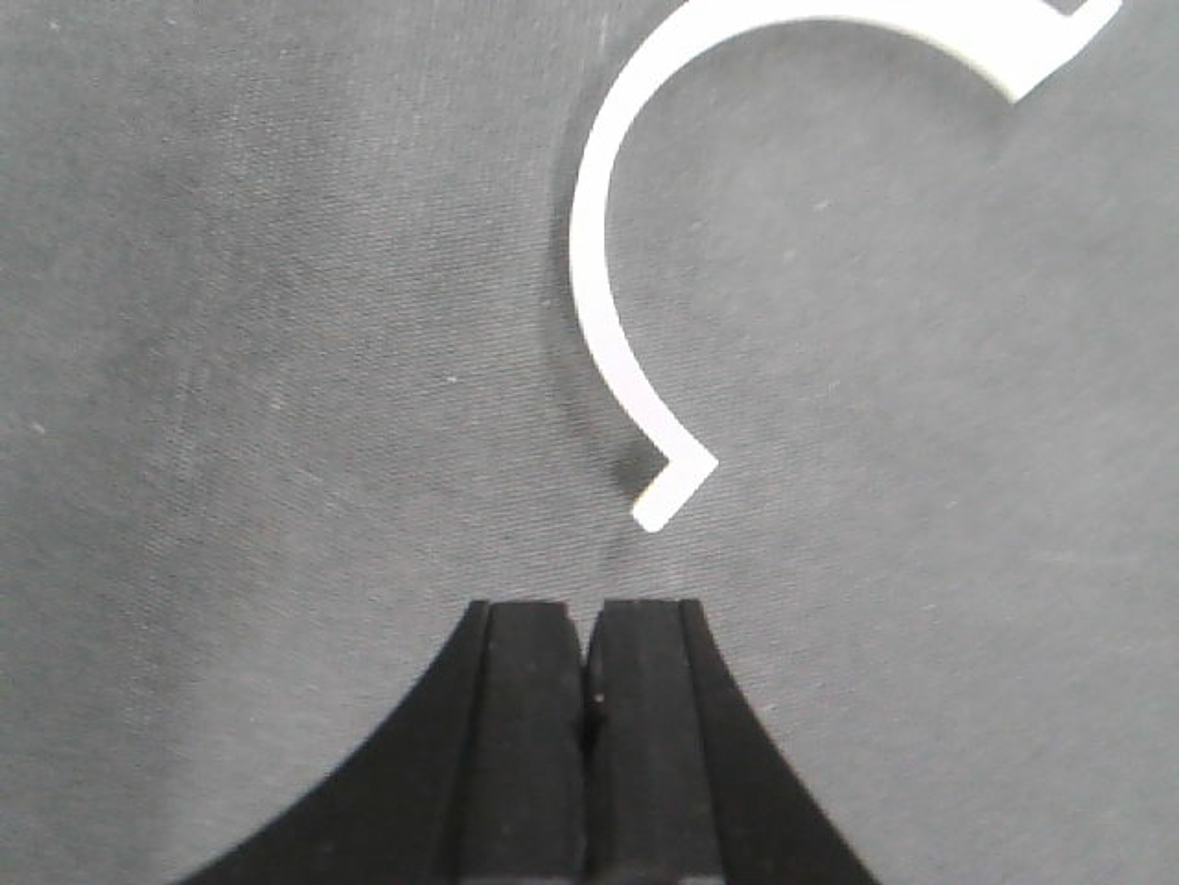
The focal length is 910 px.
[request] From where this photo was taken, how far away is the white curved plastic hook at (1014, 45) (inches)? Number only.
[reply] 9.9
